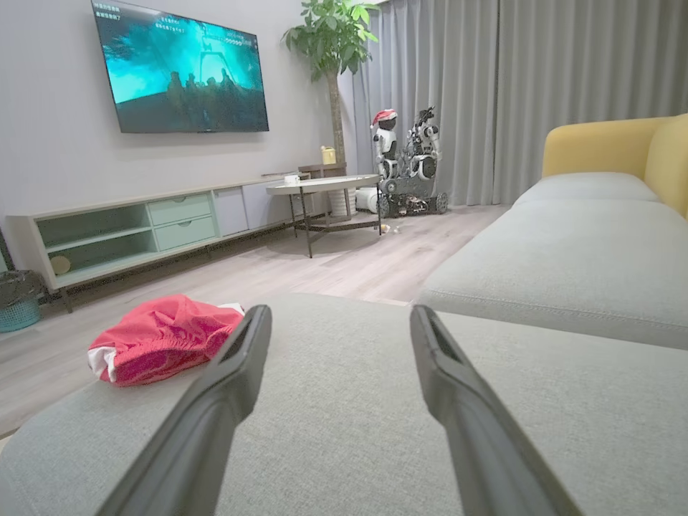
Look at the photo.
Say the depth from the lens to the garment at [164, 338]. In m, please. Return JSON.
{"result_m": 0.41}
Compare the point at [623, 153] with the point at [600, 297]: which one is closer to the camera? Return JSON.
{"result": "point at [600, 297]"}
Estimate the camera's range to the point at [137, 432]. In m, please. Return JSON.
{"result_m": 0.33}
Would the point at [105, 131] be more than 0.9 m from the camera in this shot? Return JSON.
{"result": true}
